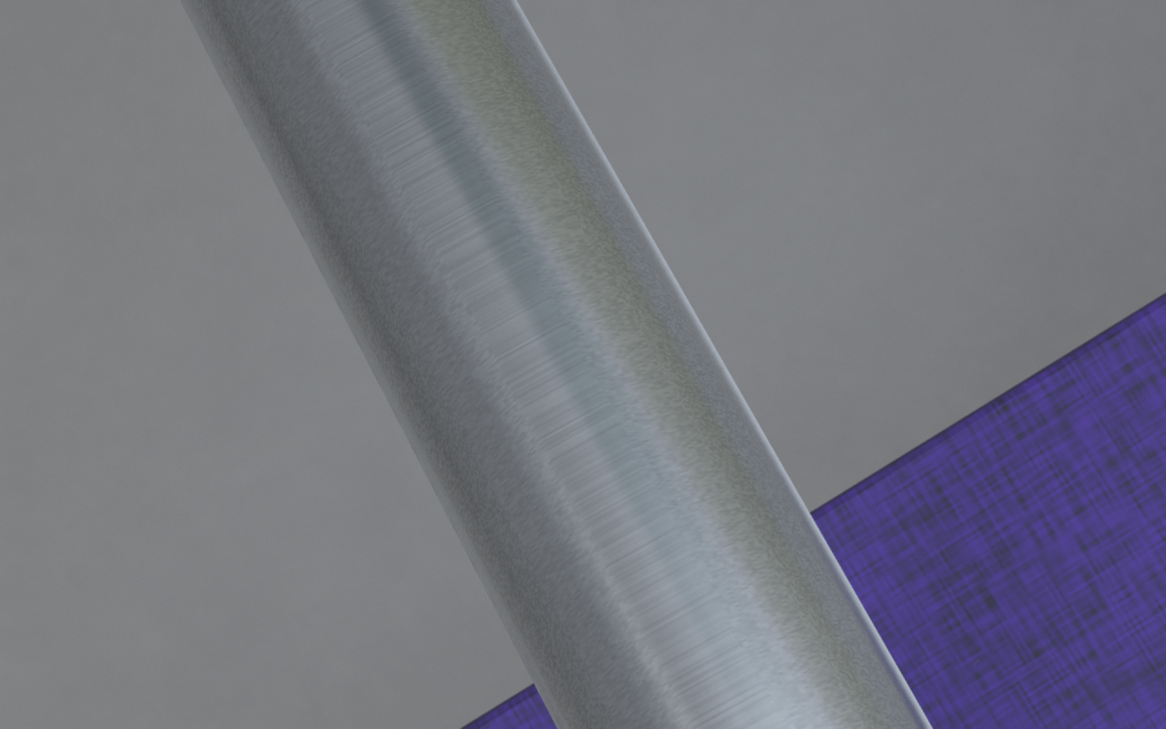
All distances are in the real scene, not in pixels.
Measure how far the point at <1010, 619> and the point at <765, 159> are from each other. Roughly is fine. Answer in a sentence. Answer: They're about 96 cm apart.
Measure how far the point at <261, 719> and the point at <727, 166> are from each other. Roughly is fine. Answer in a sentence. Answer: They're about 39 cm apart.
Measure how far the point at <892, 631> and the point at <505, 691> are from each other. Roughly is fine. Answer in a sentence. Answer: They're about 95 cm apart.
which is deeper the point at <505, 691> or the point at <826, 718>
Answer in a sentence. Answer: The point at <505, 691> is the more distant one.
Measured from the camera, is the point at <765, 159> farther than the point at <1010, 619>? Answer: yes
Give me the range from the camera to the point at <261, 719>. Roughly is fine. Tell me briefly. Answer: 207 cm from the camera.
i need the depth for the point at <727, 166>
Roughly is fine. Tell me briefly. Answer: 208 cm.
